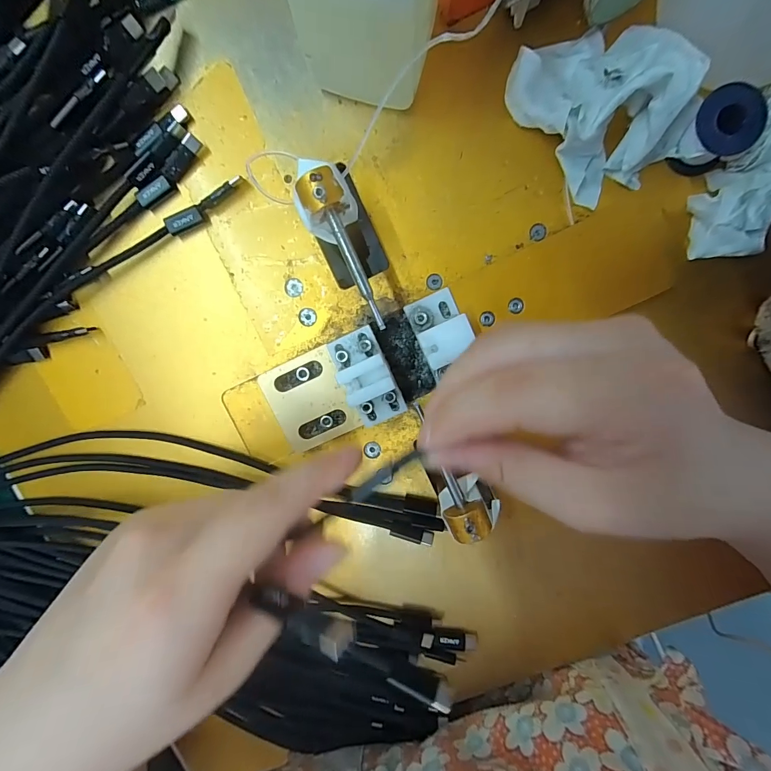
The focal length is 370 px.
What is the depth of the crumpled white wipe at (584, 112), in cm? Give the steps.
Edge pixels: (505, 104), (697, 104)
Actual size ~ 8.8 cm
Size in the image = 697 - 505 = 192 px
Distance from the camera = focal length * actual size / size in the image = 370 * 8.8 / 192 = 17.0 cm
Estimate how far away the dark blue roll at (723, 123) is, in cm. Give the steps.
Edge pixels: (750, 84), (689, 177)
Actual size ~ 5.3 cm
Size in the image = sqrt((750 - 689)**2 + (177 - 84)**2) = 111 px
Distance from the camera = focal length * actual size / size in the image = 370 * 5.3 / 111 = 17.7 cm
